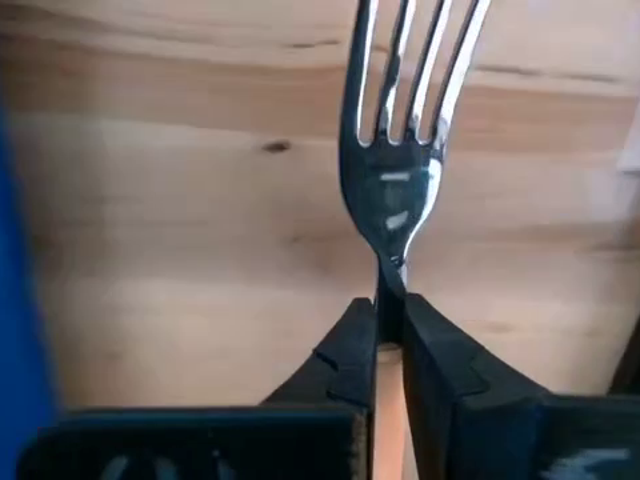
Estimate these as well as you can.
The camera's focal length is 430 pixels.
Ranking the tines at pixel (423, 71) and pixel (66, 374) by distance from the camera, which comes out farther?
Pixel (66, 374)
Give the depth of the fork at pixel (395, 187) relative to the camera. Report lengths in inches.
4in
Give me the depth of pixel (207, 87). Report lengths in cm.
11cm
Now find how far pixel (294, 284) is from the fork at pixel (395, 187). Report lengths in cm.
5cm
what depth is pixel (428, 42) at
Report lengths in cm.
10cm
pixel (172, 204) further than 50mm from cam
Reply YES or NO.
YES
